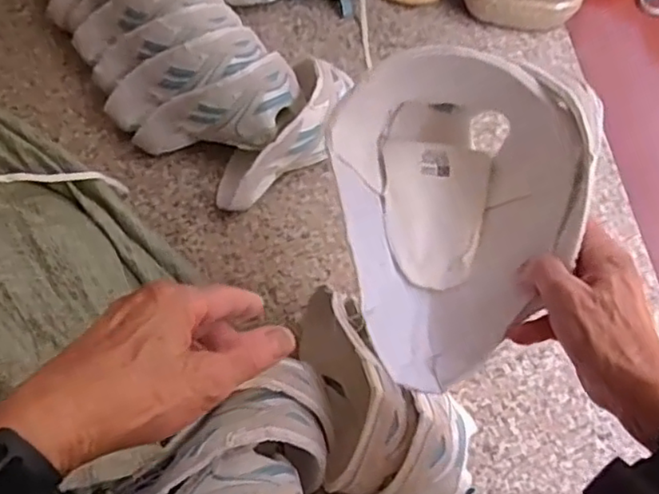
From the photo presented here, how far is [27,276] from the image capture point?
0.506 m

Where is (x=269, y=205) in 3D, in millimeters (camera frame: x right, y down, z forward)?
(-79, -49, 833)

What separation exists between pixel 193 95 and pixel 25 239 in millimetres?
326

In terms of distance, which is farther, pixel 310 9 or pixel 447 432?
pixel 310 9

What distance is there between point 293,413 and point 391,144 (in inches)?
9.63

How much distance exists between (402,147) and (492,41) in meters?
0.545

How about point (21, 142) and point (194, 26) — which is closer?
point (21, 142)

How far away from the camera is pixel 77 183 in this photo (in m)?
0.608

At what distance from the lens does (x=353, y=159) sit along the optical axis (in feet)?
1.527

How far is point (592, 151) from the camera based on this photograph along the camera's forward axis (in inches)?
16.24

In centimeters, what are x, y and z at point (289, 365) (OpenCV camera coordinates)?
(-3.9, 11.4, 59.0)

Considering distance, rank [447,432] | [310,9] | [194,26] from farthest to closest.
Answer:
[310,9] → [194,26] → [447,432]

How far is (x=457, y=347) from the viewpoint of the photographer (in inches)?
17.30

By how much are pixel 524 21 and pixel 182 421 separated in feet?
2.924

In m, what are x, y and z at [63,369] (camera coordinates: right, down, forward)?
(-0.110, 0.051, 0.255)

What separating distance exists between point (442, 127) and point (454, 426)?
0.257m

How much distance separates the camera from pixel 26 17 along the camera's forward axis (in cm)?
100.8

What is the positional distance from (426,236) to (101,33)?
0.615m

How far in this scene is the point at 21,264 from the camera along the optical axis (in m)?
0.507

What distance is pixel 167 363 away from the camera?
0.274 meters

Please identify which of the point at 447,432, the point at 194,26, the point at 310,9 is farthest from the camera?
the point at 310,9

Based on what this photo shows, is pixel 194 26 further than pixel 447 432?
Yes

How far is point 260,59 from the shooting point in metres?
0.796
